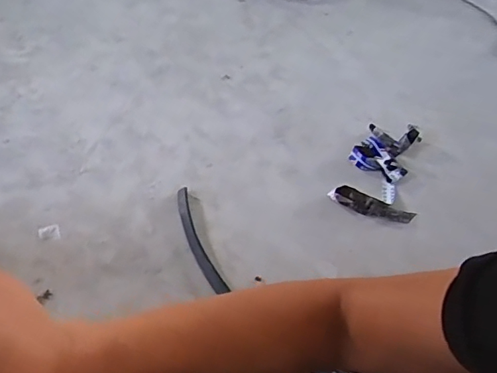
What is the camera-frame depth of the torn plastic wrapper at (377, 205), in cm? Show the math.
Edge pixels: (331, 190), (409, 222)
Real size across the view ≈ 20.7 cm
Size in pixels = √((409 − 331)² + (222 − 190)²) = 84 px
Focal length ≈ 490 px
Distance from the camera = focal length × real size ÷ size in pixels = 490 × 20.7 ÷ 84 = 120.8 cm
